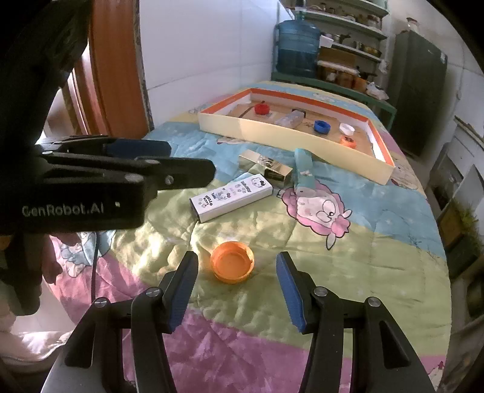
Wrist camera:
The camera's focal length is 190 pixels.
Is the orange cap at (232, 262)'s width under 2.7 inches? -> yes
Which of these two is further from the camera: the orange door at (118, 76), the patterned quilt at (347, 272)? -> orange door
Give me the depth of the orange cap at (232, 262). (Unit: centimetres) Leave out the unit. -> 13.0
